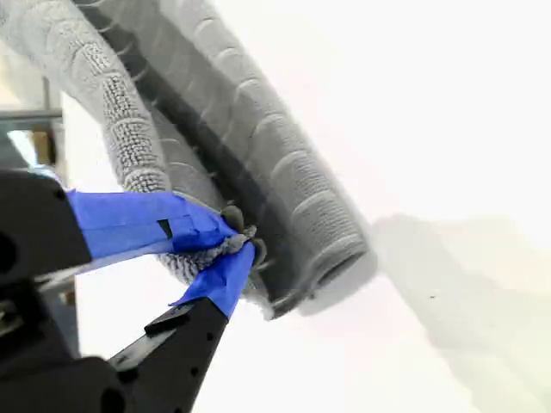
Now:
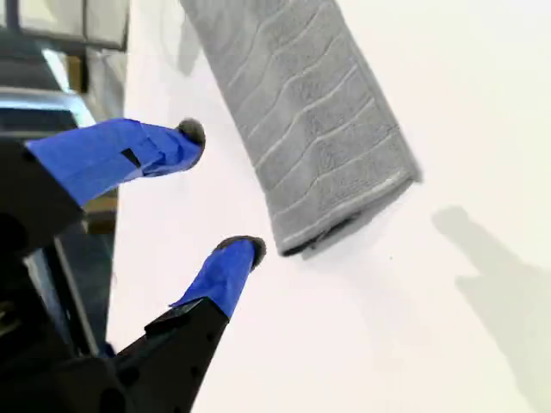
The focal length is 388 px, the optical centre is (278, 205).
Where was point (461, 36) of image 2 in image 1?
out of view
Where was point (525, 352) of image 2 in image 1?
out of view
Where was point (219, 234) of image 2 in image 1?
hidden
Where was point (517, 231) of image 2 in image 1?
out of view
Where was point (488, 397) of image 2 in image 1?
out of view
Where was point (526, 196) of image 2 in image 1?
out of view
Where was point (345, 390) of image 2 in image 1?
out of view
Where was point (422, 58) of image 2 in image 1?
out of view
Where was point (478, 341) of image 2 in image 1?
out of view
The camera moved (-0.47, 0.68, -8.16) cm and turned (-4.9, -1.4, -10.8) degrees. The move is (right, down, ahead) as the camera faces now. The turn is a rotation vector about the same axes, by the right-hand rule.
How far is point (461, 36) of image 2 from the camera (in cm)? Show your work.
Match in image 1: out of view, so can't triangulate
Depth by eye ≈ 18.2 cm
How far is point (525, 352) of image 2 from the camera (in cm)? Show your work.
Match in image 1: out of view, so can't triangulate
Depth by eye ≈ 18.3 cm
